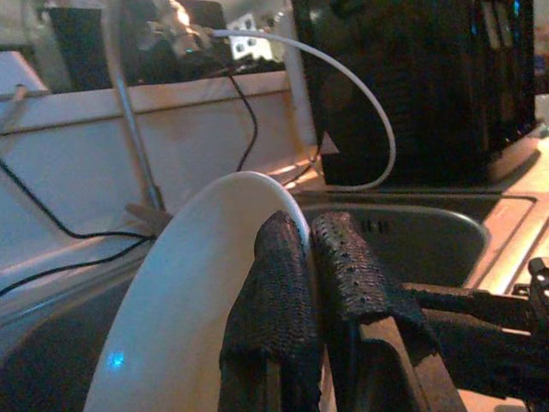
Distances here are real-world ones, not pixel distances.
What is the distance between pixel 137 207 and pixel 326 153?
325 mm

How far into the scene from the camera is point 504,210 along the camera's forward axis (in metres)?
0.394

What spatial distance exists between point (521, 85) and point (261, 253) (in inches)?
26.18

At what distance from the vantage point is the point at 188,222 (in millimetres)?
186

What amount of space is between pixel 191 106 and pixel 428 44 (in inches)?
14.37

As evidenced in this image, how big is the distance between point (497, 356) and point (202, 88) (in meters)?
0.550

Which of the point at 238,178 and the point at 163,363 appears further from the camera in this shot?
the point at 163,363

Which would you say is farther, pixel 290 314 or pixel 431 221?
pixel 431 221

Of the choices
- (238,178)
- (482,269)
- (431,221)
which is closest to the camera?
(238,178)

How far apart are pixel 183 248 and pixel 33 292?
1.180ft

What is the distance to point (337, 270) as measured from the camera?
0.226 ft

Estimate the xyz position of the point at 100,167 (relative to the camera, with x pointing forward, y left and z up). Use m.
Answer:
(0.490, 0.251, 0.056)

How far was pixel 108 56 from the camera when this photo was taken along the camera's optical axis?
43.2cm

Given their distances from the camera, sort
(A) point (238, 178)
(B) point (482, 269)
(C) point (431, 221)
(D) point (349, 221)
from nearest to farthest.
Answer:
(D) point (349, 221) < (A) point (238, 178) < (B) point (482, 269) < (C) point (431, 221)

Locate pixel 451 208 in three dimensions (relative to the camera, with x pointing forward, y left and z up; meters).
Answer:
(0.434, -0.218, -0.001)

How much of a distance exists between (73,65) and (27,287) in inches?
13.02

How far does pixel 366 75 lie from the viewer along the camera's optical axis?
510 mm

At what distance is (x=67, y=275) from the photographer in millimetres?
466

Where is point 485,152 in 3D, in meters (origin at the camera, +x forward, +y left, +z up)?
(0.462, -0.278, 0.074)

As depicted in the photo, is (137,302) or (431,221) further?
(431,221)

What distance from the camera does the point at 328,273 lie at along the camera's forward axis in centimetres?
7.1

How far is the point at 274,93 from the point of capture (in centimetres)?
68.9

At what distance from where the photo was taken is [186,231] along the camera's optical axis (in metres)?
0.188
